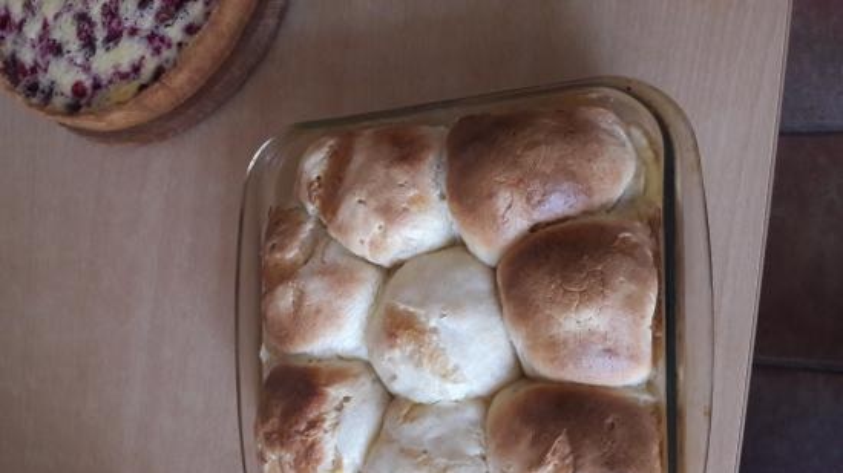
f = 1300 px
The baked bun at (532, 172) sits 60.5 cm from the camera.
The overall length of the baked bun at (532, 172) works out to 9.0 cm.
